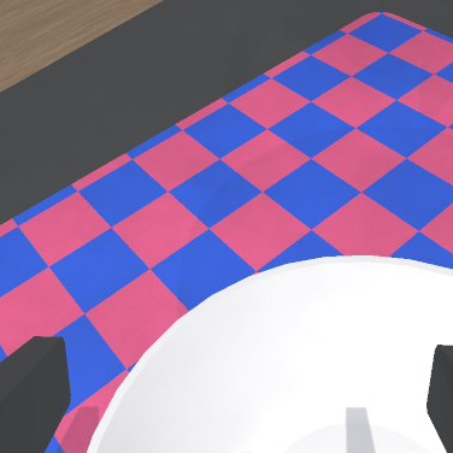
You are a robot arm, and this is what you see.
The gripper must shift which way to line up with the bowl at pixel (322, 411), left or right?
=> Right
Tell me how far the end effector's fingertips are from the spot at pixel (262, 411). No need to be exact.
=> About 7 centimetres
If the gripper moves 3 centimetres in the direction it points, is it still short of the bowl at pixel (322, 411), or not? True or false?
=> True
